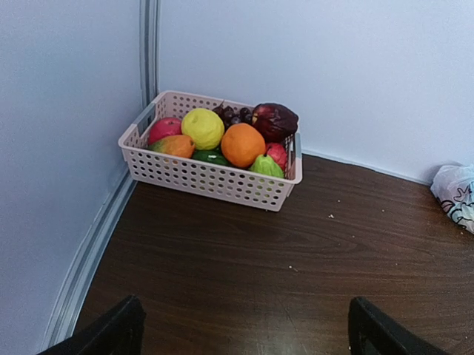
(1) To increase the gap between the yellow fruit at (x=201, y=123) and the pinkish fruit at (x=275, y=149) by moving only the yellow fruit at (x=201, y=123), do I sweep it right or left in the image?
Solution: left
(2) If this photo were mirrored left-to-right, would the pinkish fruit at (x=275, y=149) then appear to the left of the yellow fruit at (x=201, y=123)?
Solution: yes
